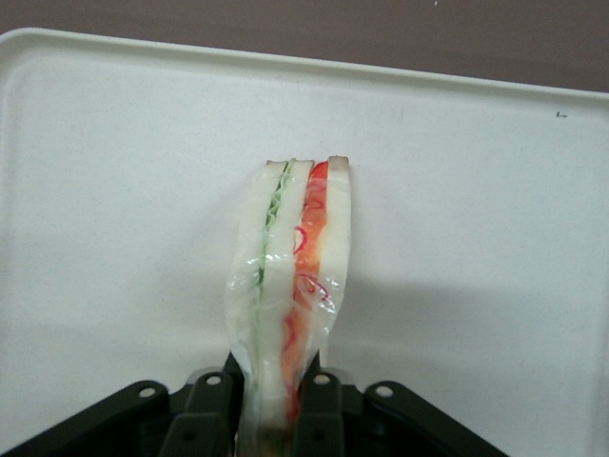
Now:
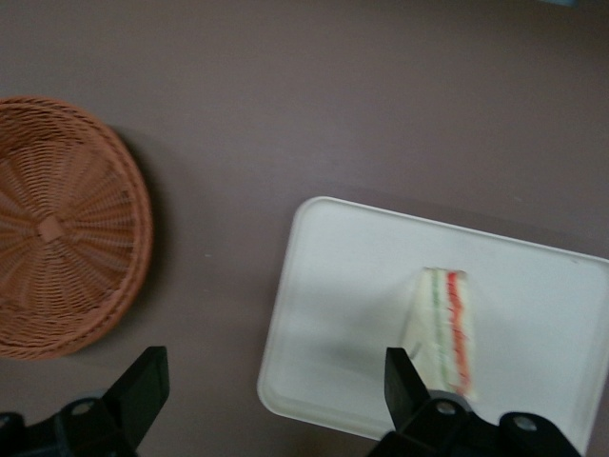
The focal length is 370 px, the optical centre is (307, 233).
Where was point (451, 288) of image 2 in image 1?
[314, 190]
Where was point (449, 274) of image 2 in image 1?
[315, 167]
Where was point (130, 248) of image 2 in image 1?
out of view
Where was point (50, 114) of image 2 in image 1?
out of view
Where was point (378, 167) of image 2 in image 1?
out of view
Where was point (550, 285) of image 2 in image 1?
[512, 166]
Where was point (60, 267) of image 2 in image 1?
out of view
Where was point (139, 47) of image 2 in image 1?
out of view
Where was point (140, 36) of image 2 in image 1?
out of view
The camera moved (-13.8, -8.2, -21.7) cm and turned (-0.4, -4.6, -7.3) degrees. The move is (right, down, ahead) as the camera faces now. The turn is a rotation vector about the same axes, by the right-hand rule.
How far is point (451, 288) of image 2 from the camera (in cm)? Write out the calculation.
Match in image 1: (314, 190)
Lens distortion: small
Without the rotation = (314, 190) rotated by (0.4, 4.6, 7.3) degrees = (349, 190)
Shift in x = 349 - 451 = -102 px
Pixels from centre = 349 - 307 = 42 px
Depth = (focal length × move right - pixels from centre × move ahead) / shift = (370 × (-13.8) - 42 × (-21.7)) / (-102) = (-5106 - (-911.4)) / (-102) = -4194.6 / (-102) = 41.1 cm
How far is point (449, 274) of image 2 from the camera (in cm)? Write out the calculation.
Match in image 1: (315, 167)
Lens distortion: small
Without the rotation = (315, 167) rotated by (0.4, 4.6, 7.3) degrees = (353, 167)
Shift in y = 167 - 274 = -107 px
Pixels from centre = 167 - 233 = -66 px
Depth = (focal length × move down - pixels from centre × move ahead) / shift = (370 × (-8.2) - (-66) × (-21.7)) / (-107) = (-3034 - 1432.2) / (-107) = -4466.2 / (-107) = 41.7 cm
